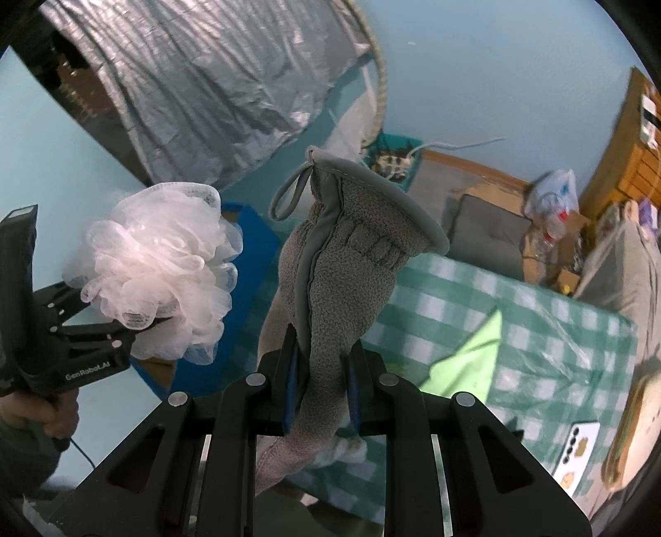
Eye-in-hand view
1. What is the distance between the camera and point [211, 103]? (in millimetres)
433 mm
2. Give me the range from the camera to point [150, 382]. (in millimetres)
279 mm
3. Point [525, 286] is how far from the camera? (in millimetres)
273 mm
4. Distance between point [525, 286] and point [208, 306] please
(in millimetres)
383 mm
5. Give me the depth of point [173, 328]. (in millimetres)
151 mm
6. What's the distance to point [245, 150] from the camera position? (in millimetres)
556 mm
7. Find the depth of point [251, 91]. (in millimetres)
446 mm
